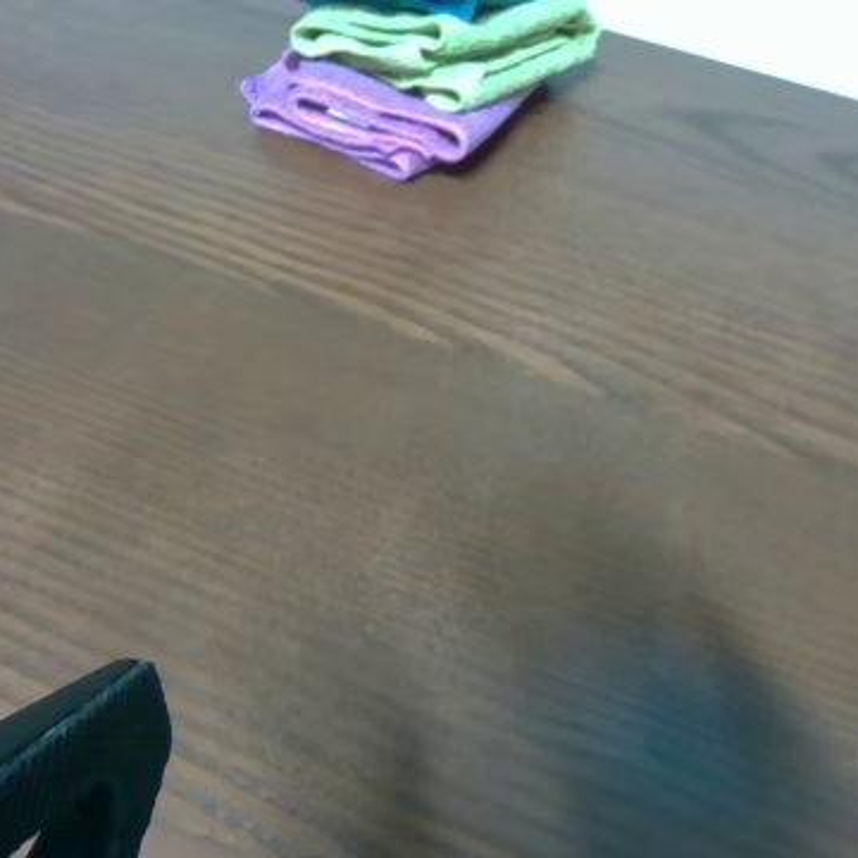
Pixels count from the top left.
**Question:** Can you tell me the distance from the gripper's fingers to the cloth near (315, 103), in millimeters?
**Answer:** 352

